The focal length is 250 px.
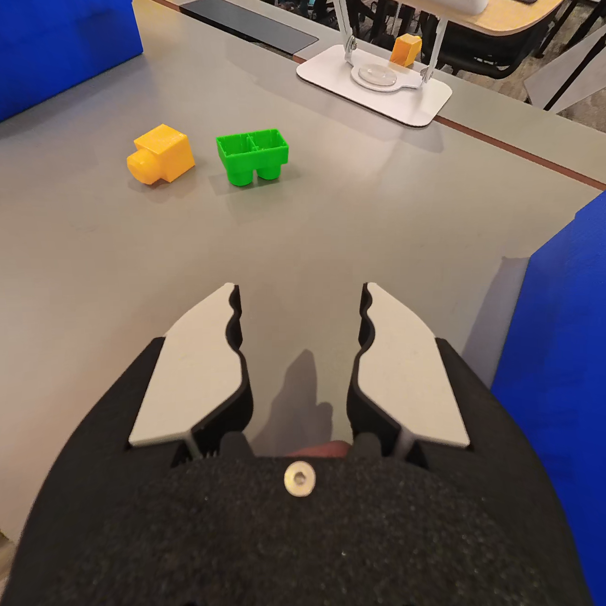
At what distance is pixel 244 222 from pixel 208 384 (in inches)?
8.16

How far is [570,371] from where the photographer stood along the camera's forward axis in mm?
132

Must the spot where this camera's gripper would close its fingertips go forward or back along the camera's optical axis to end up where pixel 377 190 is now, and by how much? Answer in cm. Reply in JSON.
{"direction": "forward", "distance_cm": 14.9}

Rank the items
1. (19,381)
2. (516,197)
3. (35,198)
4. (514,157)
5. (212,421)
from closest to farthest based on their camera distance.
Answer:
(212,421) < (19,381) < (35,198) < (516,197) < (514,157)

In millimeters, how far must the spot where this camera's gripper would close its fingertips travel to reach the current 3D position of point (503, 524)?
115

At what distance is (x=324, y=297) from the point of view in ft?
0.723

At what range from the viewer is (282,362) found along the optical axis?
19.1cm

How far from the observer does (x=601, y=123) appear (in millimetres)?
2049

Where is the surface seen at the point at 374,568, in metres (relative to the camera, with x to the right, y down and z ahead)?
(0.011, 0.041, 0.039)

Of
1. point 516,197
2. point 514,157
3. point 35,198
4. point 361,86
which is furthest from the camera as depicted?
point 361,86

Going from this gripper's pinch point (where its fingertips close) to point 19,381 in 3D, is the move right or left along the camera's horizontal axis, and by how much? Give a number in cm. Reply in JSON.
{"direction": "left", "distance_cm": 18.5}

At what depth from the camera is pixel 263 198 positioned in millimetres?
268

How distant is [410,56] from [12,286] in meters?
0.639

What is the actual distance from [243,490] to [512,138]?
0.540 m

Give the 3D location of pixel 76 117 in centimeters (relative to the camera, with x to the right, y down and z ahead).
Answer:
(-26.3, -21.6, 29.6)

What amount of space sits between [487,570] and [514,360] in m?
0.194

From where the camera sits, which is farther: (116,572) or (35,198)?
(35,198)

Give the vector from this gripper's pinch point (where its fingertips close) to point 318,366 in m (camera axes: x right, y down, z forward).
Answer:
(0.013, 0.057, 0.048)

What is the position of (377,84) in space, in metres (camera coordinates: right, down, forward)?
(0.115, -0.338, 0.394)

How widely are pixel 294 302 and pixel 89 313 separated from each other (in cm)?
15.6

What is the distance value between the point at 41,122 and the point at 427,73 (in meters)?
0.511

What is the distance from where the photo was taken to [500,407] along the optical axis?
67 mm

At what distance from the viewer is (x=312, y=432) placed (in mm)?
171

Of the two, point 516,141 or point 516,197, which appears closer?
point 516,197

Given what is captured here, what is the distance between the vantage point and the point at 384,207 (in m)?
0.281

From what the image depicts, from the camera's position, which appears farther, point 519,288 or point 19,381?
point 519,288

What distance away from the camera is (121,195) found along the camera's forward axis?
0.249 metres
